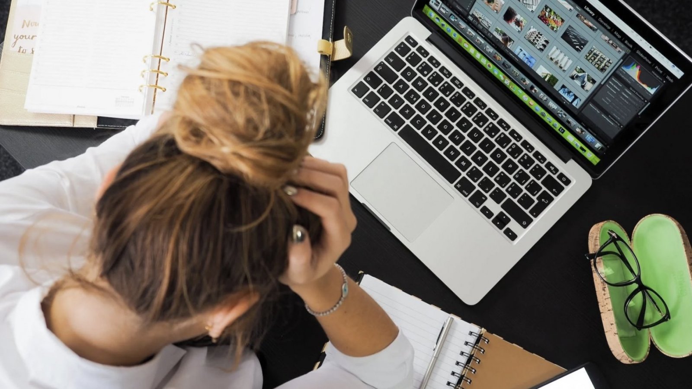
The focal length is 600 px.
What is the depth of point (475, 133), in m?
0.766
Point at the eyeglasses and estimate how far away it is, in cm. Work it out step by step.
Pixel: (626, 276)
Edge pixels: (603, 243), (657, 324)
Apparent span = sqrt((657 - 603)^2 + (324 - 243)^2) = 97 px
True span ≈ 11.9 cm
Distance = focal length * true span / apparent span = 600 * 11.9 / 97 = 73.6 cm
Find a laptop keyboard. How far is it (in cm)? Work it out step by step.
Pixel: (461, 138)
Edge pixels: (378, 61), (542, 212)
Apparent span = sqrt((542 - 378)^2 + (212 - 61)^2) = 223 px
True span ≈ 28.4 cm
Distance = focal length * true span / apparent span = 600 * 28.4 / 223 = 76.4 cm
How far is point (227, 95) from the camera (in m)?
0.424
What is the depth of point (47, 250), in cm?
63.6
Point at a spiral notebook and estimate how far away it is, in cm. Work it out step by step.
Pixel: (459, 347)
Edge pixels: (361, 285), (539, 383)
Apparent span = sqrt((539 - 361)^2 + (383 - 285)^2) = 203 px
True span ≈ 24.3 cm
Distance = focal length * true span / apparent span = 600 * 24.3 / 203 = 71.8 cm
